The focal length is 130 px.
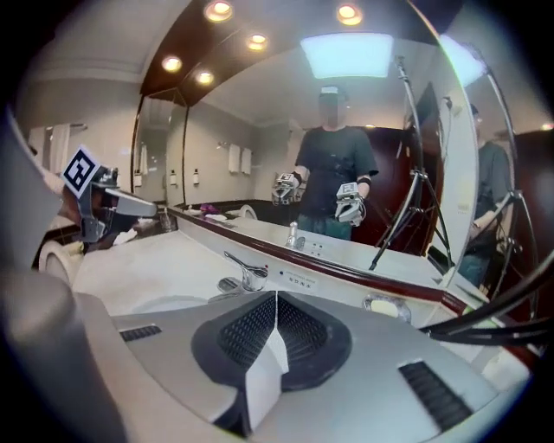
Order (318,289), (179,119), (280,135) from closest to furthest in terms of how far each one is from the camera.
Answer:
(318,289)
(179,119)
(280,135)

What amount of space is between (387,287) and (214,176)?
5.702 feet

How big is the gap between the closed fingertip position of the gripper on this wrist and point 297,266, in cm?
23.8

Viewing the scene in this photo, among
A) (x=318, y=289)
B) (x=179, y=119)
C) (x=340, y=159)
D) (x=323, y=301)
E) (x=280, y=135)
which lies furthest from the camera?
(x=280, y=135)

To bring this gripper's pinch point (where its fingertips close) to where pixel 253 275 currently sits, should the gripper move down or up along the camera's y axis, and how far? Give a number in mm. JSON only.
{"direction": "down", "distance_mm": 57}

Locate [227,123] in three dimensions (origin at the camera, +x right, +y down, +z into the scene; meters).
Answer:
(-0.663, -1.313, 1.391)

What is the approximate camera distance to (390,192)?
1.046 meters

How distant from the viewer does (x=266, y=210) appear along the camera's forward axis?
2.099 metres

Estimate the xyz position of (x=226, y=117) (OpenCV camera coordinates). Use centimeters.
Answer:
(-67.2, -138.7, 135.2)

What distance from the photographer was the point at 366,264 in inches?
20.25

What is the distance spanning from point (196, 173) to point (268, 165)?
1036 millimetres

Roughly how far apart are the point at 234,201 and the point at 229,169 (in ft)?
1.475

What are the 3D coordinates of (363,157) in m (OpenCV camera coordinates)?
(0.513, -0.396, 0.652)

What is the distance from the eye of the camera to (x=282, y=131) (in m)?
1.693

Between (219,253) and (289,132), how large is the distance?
1885 millimetres

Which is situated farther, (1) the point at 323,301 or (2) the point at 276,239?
(2) the point at 276,239

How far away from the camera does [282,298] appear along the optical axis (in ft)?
0.316

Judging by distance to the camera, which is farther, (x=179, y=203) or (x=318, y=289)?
(x=179, y=203)

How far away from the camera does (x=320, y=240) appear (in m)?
0.795

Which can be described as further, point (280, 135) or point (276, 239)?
point (280, 135)

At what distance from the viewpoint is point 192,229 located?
62.2 centimetres

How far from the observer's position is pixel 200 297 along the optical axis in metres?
0.302

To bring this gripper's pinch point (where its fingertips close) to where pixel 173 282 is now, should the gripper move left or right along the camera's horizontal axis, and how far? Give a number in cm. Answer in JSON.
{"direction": "left", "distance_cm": 32.5}

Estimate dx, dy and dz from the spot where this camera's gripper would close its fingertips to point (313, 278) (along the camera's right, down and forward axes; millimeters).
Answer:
(97, 84, 204)

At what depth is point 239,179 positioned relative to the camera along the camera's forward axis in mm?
1759

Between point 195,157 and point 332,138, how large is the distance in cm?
135.3

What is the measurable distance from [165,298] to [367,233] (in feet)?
4.874
